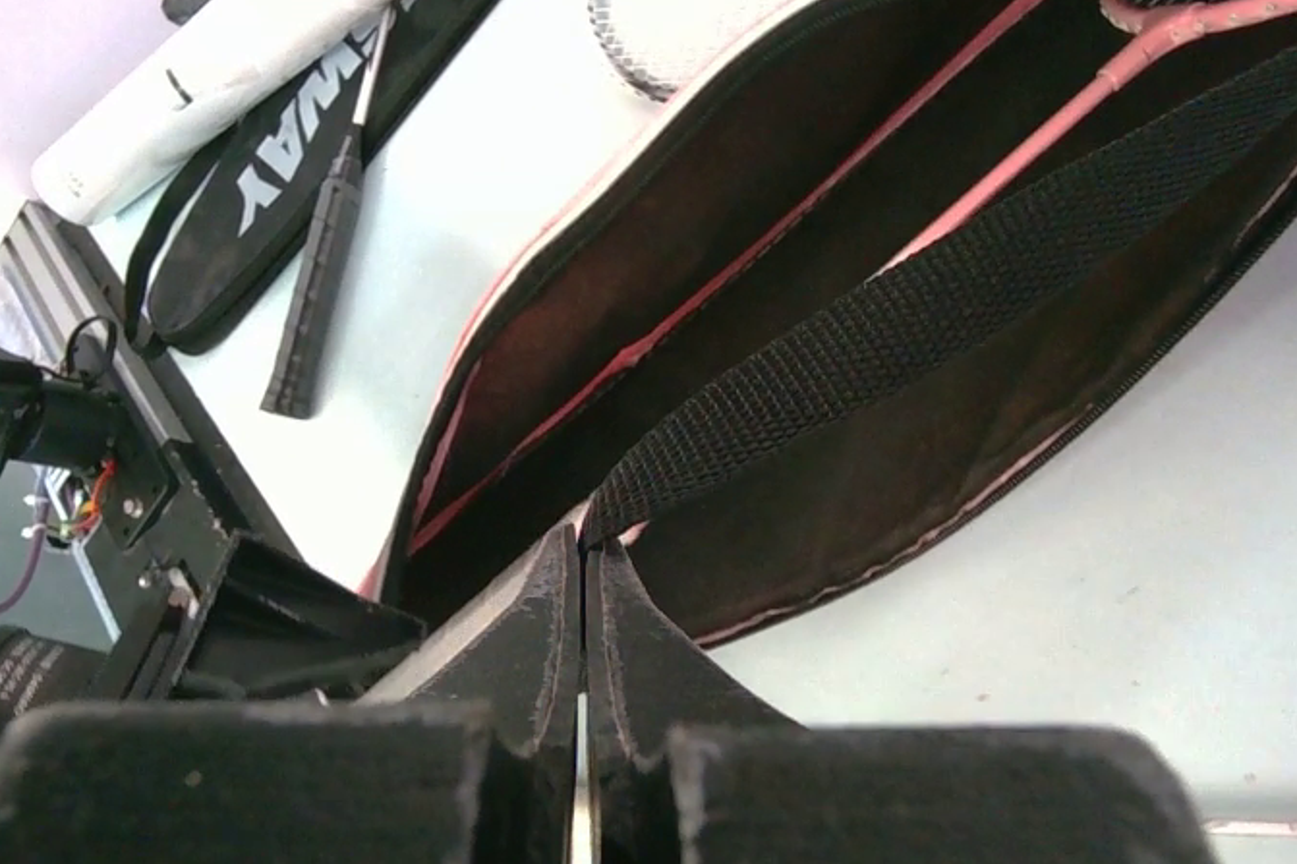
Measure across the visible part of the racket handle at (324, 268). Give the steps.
Actual size ≈ 18.1 cm
Opposite edges: (285, 414), (357, 151)
Apparent size = √((357 - 285)² + (414 - 151)²) = 273 px
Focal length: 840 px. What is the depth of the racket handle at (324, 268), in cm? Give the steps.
Depth = focal length · actual size / apparent size = 840 · 18.1 / 273 = 55.7 cm
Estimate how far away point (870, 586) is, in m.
0.357
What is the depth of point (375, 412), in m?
0.520
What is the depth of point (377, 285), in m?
0.541
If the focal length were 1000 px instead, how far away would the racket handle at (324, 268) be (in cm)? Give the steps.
Depth = focal length · actual size / apparent size = 1000 · 18.1 / 273 = 66.3 cm
